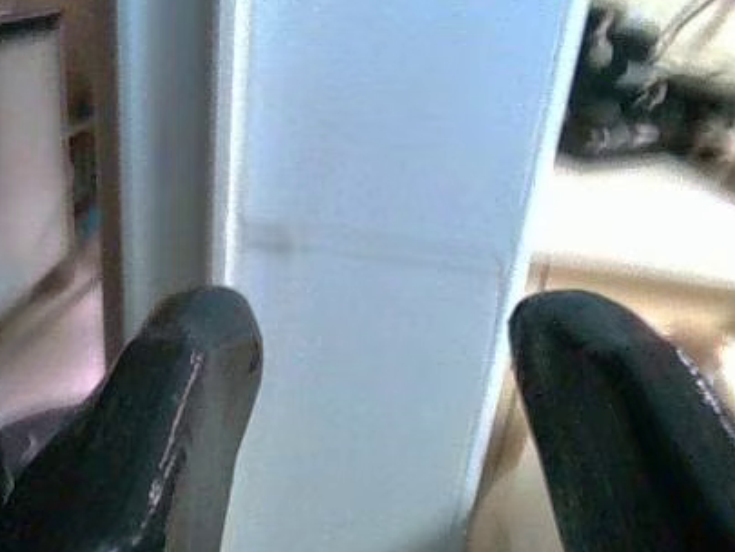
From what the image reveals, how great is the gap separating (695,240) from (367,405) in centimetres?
33.4

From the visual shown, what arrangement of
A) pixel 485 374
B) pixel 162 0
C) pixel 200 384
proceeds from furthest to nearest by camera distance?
pixel 485 374
pixel 162 0
pixel 200 384

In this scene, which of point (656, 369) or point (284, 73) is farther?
point (284, 73)

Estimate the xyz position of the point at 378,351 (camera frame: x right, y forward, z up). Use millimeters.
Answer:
(5, 364, -37)

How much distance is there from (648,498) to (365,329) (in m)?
0.293

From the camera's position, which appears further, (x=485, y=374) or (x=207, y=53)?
(x=485, y=374)

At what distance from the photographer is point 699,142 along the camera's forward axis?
31.26 inches

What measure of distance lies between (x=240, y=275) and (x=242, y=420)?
247 millimetres

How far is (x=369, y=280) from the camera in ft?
1.135

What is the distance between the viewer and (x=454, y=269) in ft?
1.127

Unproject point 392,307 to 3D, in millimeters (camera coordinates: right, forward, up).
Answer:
(12, 353, -15)

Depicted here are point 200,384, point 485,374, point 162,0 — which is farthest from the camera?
point 485,374

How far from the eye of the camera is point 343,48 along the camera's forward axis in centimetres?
29.7

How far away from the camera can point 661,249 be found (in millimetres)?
582

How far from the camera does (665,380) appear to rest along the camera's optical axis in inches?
2.91

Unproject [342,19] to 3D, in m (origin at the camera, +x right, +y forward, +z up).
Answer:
(-0.010, 0.291, 0.103)

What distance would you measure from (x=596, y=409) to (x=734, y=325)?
603 millimetres

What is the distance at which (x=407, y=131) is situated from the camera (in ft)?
1.027

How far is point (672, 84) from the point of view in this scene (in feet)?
2.739

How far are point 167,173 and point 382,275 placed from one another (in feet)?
0.353

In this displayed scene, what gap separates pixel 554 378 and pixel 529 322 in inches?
0.48

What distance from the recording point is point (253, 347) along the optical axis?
10.0cm

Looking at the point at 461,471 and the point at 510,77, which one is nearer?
the point at 510,77
